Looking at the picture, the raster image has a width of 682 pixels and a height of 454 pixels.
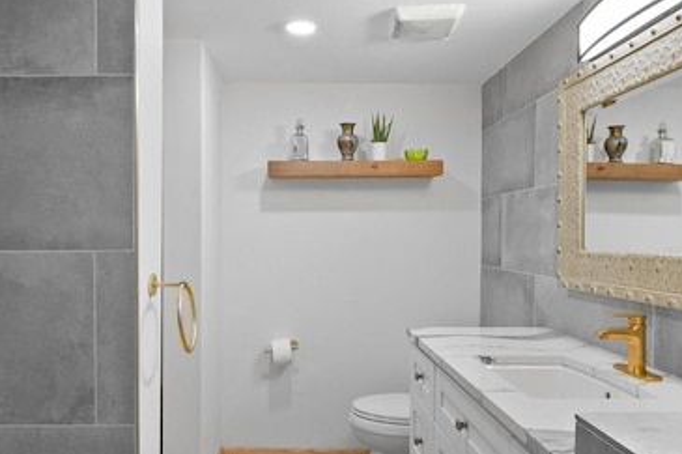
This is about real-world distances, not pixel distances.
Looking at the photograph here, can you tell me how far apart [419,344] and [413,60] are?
1.49 m

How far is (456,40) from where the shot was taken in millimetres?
2830

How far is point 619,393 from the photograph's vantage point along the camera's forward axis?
177 cm

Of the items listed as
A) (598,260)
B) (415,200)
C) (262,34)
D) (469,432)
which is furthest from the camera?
(415,200)

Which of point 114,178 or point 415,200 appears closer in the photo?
point 114,178

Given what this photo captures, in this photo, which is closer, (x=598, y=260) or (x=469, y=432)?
(x=469, y=432)

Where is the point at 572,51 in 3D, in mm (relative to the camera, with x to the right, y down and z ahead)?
(919, -698, 2459)

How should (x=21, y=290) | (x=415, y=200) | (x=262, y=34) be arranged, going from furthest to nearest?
(x=415, y=200) > (x=262, y=34) > (x=21, y=290)

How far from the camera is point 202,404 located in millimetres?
2853

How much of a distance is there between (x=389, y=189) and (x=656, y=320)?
1.90 metres

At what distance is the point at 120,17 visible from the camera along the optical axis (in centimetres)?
131

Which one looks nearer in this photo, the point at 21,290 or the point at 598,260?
the point at 21,290

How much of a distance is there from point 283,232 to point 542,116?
1.57 metres

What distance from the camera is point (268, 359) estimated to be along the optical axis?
140 inches

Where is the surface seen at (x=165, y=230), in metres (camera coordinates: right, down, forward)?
(-0.84, 0.02, 2.82)

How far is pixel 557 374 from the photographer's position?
2092mm

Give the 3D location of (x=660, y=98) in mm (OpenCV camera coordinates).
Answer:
(973, -393, 1897)

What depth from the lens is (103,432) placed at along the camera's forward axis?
4.25 ft

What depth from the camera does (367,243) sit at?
3601 mm

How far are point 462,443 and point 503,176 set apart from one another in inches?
69.1

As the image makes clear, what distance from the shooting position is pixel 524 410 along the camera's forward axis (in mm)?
1425

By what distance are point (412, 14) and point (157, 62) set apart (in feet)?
3.84

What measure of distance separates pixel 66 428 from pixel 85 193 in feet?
1.70
